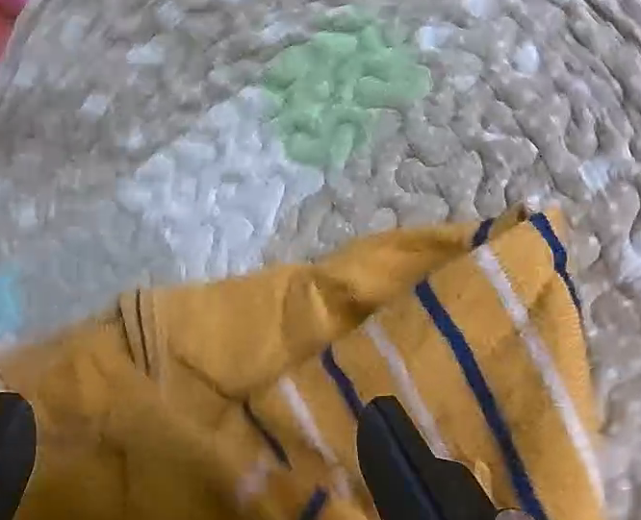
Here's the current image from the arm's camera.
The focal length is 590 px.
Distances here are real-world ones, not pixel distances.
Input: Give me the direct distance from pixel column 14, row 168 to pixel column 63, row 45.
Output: 3.4in
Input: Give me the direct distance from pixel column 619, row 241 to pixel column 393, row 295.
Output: 3.3in
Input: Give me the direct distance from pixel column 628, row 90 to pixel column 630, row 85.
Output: 0.1in
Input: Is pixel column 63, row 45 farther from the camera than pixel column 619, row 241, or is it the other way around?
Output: pixel column 63, row 45
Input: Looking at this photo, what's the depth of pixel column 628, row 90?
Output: 7.8in
